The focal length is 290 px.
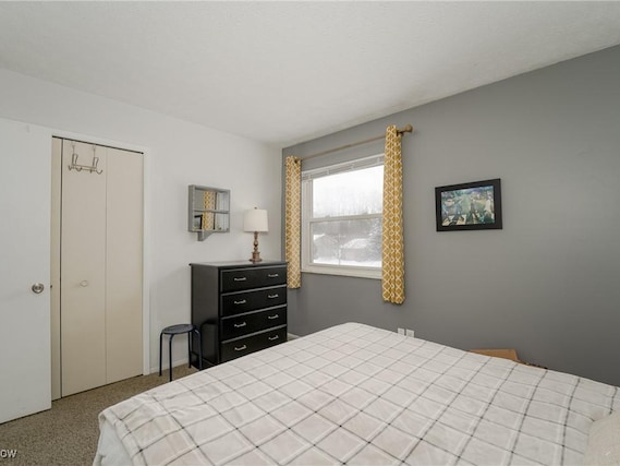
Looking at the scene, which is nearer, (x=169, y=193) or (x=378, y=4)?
(x=378, y=4)

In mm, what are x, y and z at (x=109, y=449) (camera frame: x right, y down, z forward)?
(-691, 743, 992)

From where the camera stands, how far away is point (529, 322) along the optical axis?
2308mm

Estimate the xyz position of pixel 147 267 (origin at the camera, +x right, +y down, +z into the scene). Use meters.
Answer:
(-1.60, 0.34, 2.84)

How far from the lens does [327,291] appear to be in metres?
3.61

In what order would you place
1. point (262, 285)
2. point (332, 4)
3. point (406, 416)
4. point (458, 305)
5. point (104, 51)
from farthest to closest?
point (262, 285) → point (458, 305) → point (104, 51) → point (332, 4) → point (406, 416)

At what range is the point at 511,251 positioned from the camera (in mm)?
2385

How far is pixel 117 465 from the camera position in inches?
36.0

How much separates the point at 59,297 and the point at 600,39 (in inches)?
172

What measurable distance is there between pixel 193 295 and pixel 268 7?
8.74 feet

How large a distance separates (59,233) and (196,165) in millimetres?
1412

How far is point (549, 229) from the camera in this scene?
7.31 feet

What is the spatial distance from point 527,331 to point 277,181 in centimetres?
322

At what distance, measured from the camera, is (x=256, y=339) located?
3.06 m

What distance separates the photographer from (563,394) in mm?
1219

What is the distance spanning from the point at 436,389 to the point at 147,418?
3.75ft

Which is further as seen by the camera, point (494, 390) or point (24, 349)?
point (24, 349)

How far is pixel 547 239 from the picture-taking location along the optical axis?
7.34 feet

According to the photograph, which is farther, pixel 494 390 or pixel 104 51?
pixel 104 51

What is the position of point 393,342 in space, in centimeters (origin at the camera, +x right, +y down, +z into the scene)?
(53, 69, 186)

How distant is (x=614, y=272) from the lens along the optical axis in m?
2.01

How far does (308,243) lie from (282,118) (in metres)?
1.60

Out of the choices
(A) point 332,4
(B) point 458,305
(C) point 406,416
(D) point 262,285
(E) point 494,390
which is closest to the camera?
(C) point 406,416
